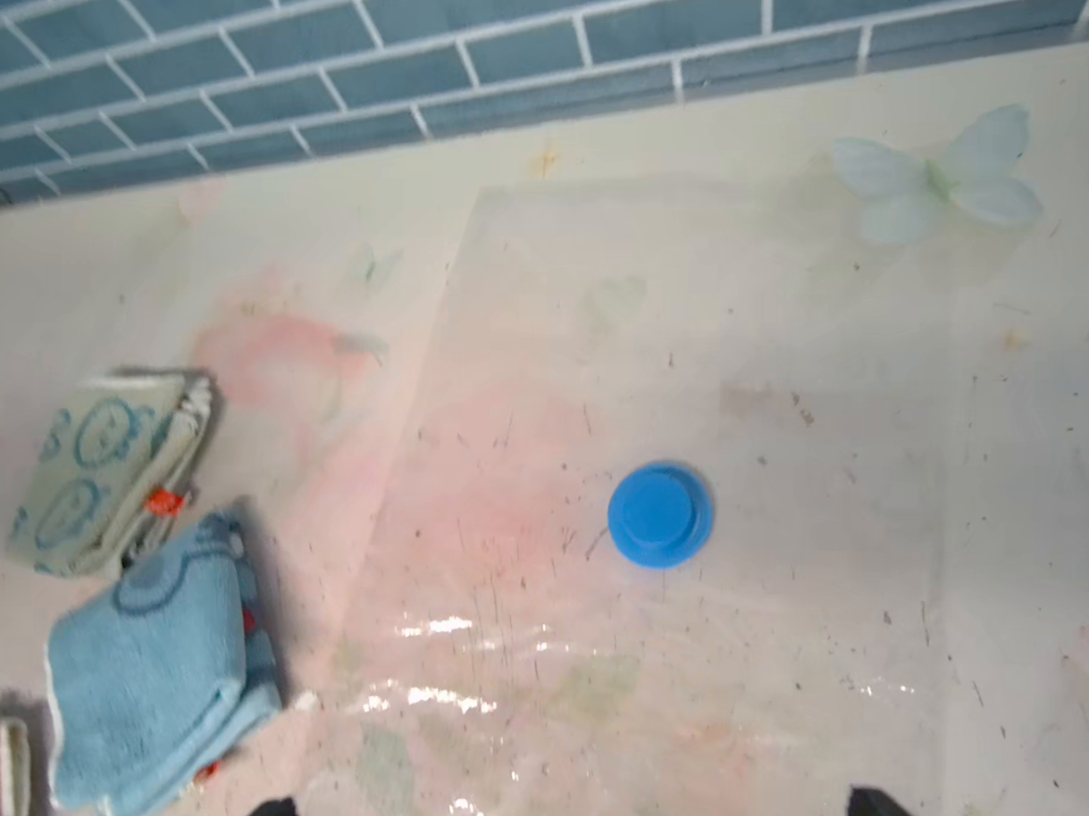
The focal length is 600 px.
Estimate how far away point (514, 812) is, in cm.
29.1
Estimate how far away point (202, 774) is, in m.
0.346
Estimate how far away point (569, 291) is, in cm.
40.1
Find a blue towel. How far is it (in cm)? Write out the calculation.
Position in the image: (163, 686)
Edges: (52, 757), (255, 608)
Apparent size = √((255 − 52)² + (757 − 608)²) = 252 px
Actual size ≈ 13.9 cm
Distance from the camera = focal length × actual size / apparent size = 600 × 13.9 / 252 = 33.1 cm
